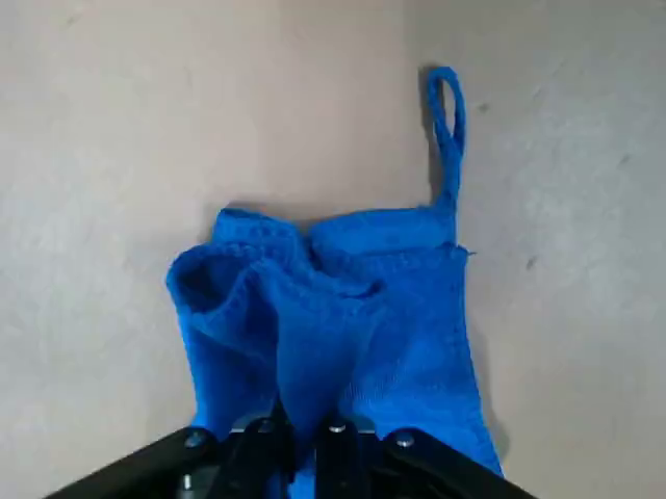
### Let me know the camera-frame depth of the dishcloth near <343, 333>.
0.135m

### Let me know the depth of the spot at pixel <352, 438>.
0.104m

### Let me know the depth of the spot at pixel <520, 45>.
0.131m

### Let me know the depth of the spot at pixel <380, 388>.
0.142m

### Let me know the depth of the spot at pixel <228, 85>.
0.124m

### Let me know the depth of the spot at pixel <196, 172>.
0.131m

